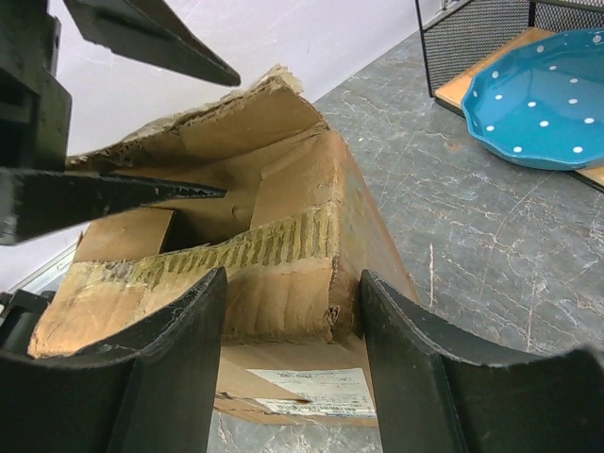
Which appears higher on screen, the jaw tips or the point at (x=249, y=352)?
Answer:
The jaw tips
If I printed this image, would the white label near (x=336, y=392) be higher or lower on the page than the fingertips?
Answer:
Lower
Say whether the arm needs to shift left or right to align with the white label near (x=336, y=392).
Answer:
Right
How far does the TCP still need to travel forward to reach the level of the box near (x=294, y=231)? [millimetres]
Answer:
15 millimetres
